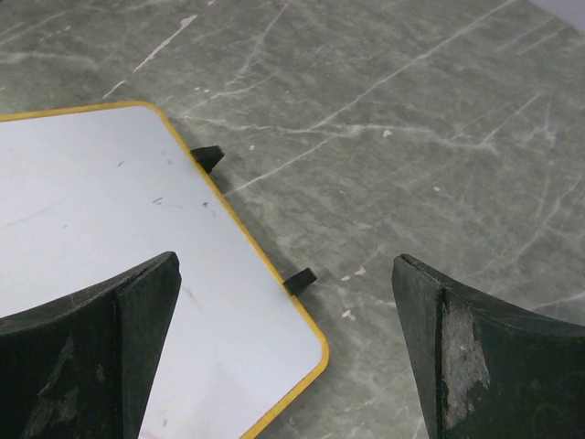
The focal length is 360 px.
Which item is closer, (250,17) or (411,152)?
(411,152)

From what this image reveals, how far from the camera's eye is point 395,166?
36.6 centimetres

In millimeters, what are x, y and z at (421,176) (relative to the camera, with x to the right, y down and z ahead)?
(124, -40, 363)

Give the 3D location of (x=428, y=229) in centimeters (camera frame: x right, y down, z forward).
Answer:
(12.5, 1.2, 34.9)

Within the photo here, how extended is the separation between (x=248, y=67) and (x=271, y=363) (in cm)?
30.5

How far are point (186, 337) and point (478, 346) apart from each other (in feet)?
0.688

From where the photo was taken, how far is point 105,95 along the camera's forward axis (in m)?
0.384

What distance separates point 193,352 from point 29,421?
0.606 feet

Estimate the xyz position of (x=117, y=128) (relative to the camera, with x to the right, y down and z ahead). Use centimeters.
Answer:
(-16.2, -7.9, 31.7)

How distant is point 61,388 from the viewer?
0.072 metres

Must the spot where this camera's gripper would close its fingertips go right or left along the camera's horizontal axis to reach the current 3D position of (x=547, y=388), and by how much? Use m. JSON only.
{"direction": "right", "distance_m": 0.046}

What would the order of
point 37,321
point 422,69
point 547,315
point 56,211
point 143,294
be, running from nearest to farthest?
point 37,321 < point 143,294 < point 56,211 < point 547,315 < point 422,69

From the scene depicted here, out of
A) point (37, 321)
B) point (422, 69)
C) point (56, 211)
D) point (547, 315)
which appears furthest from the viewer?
point (422, 69)

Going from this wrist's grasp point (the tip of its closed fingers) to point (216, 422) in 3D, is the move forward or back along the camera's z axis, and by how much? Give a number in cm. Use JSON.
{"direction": "forward", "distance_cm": 7.6}

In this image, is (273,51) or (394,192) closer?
(394,192)

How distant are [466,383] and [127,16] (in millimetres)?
487

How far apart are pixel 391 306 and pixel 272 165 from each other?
17.8 cm

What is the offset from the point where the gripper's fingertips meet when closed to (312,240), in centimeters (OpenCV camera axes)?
(1.5, 0.5, 19.5)

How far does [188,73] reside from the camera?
1.286ft

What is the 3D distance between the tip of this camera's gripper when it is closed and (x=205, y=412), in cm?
14.3

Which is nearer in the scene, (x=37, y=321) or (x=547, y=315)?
(x=37, y=321)

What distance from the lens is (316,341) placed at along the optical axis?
29.0 centimetres

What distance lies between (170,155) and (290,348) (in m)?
0.200

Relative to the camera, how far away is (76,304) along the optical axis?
8.7 centimetres

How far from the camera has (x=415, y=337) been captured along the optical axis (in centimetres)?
12.2

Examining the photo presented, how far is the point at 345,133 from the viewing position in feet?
1.230

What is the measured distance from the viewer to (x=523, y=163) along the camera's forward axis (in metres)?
0.369
